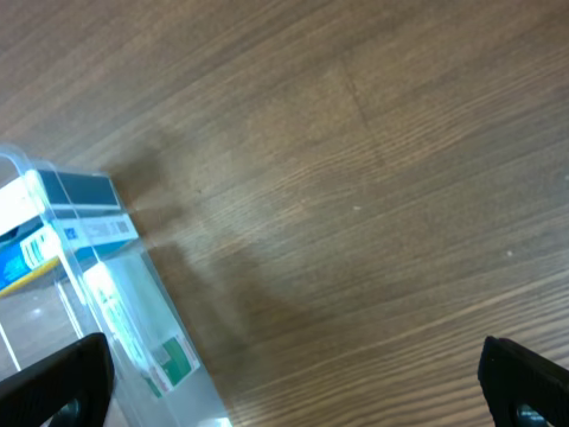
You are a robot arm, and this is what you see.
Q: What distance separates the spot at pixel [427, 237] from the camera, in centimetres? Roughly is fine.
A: 30 centimetres.
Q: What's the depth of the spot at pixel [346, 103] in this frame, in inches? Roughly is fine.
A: 12 inches.
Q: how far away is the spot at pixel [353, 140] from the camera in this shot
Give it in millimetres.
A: 311 millimetres.
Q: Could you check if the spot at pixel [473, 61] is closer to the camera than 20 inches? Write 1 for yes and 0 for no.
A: 1
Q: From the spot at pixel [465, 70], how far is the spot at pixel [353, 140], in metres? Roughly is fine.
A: 0.10 metres.
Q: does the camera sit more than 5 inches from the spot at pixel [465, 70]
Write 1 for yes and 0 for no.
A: 1
